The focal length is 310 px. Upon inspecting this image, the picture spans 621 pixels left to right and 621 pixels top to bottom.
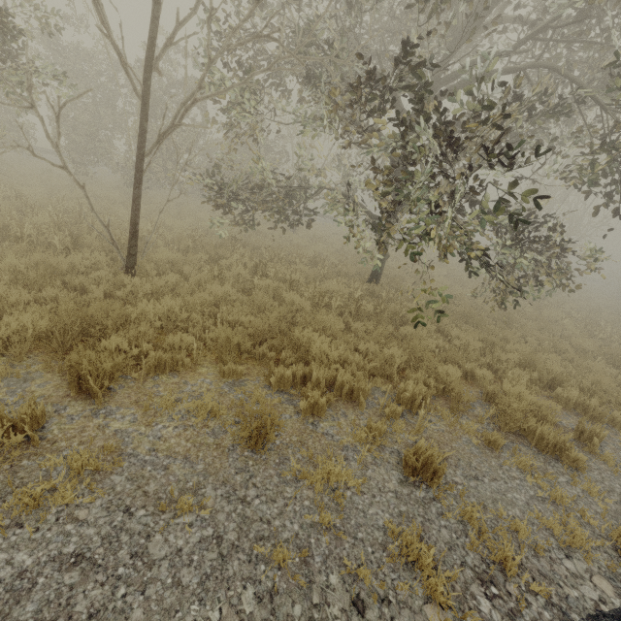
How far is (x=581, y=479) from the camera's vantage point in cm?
451

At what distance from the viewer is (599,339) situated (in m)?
12.1

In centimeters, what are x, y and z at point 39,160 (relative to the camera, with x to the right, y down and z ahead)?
(-1599, -884, 1831)

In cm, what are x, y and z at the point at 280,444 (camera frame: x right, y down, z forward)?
(-36, 161, 373)

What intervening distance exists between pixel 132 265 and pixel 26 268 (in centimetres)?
171

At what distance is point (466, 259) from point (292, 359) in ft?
13.6

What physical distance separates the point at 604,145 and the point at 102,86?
1978 cm

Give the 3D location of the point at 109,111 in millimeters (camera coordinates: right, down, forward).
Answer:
(-9797, -9703, 15109)

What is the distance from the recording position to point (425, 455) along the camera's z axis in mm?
3707

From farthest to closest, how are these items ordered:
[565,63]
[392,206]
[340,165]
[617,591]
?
[340,165], [565,63], [392,206], [617,591]

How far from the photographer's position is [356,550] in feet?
9.27

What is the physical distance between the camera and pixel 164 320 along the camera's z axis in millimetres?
5543

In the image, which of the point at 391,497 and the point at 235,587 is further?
the point at 391,497

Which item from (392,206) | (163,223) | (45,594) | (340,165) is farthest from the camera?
(340,165)

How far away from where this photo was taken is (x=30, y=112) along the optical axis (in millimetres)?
15320

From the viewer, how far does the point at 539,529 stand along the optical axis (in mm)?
3533

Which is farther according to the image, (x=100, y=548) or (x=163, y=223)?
(x=163, y=223)

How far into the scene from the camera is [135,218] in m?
6.25

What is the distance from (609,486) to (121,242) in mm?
10794

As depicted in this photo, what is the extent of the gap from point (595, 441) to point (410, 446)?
136 inches

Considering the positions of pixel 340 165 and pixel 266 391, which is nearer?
pixel 266 391

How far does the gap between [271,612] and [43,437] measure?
8.78ft

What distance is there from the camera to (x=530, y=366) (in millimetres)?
7922
